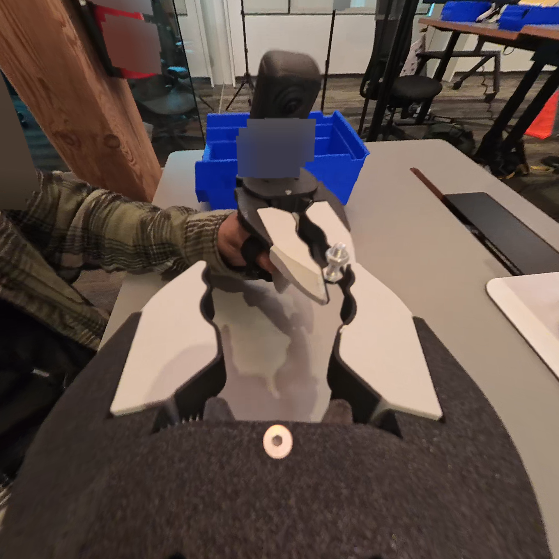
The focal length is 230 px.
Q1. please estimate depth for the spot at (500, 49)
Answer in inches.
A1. 130.2 inches

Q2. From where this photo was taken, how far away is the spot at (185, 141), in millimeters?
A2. 2296 millimeters

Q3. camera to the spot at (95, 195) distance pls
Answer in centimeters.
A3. 31.9 centimeters

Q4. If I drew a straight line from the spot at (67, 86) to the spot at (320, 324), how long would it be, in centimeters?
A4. 72.1 centimeters

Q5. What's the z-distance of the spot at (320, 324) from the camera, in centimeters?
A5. 30.2 centimeters

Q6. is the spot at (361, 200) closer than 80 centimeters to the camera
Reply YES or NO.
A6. YES

